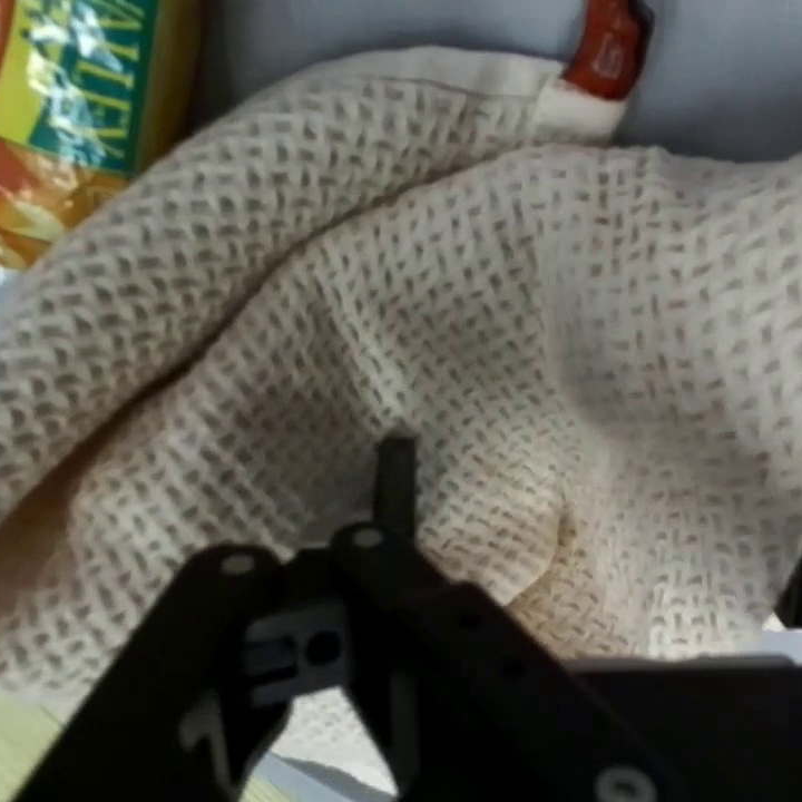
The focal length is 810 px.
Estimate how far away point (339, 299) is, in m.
0.144
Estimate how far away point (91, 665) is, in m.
0.136
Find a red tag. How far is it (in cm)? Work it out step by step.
Location: (605, 68)
Opposite edges: (583, 37), (643, 56)
Apparent span = √((643 - 583)² + (56 - 37)²) = 63 px
Physical span ≈ 1.1 cm
Distance from the camera = focal length · physical span / apparent span = 810 · 1.1 / 63 = 14.1 cm
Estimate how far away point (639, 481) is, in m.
0.139
